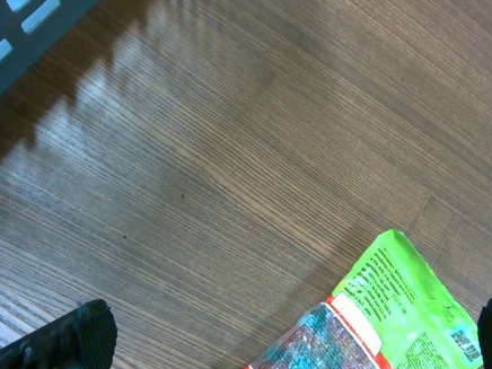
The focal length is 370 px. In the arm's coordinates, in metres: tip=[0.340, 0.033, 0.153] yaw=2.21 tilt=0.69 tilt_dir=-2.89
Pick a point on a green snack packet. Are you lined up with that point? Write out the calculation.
Green snack packet: at (384, 340)
Where the gripper would land if lowered vertically: (225, 280)
Offset right in the image ~ 0.110 m
Offset up in the image ~ -0.042 m
Image right, in the arm's axes = (cos(yaw), sin(yaw)) = (cos(2.21), sin(2.21)) = (-0.597, 0.803)
Image up, in the arm's axes = (-sin(yaw), cos(yaw)) = (-0.803, -0.597)
Move = offset right * image right + offset up * image up = 0.110 * (-0.597, 0.803) + (-0.042) * (-0.803, -0.597) = (-0.032, 0.113) m
Target = tip + move = (0.340, 0.033) + (-0.032, 0.113) = (0.308, 0.146) m
Distance to move = sqrt((-0.032)**2 + 0.113**2) = 0.117 m
Lined up (within 0.02 m)? 0.117 >= 0.02, so no
